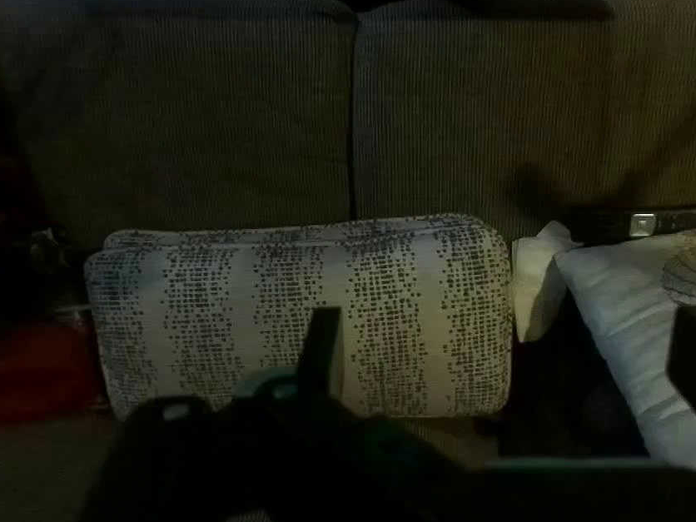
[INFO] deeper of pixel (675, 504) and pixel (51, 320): Pixel (51, 320).
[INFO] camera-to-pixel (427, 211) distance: 0.897 m.
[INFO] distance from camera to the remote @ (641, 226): 0.857 m.
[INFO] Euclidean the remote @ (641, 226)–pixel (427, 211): 0.312 m.
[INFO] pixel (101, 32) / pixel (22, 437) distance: 0.603 m.
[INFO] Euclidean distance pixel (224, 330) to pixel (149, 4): 0.464 m.
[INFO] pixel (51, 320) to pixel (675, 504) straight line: 1.045 m.
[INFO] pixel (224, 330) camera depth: 0.811 m.
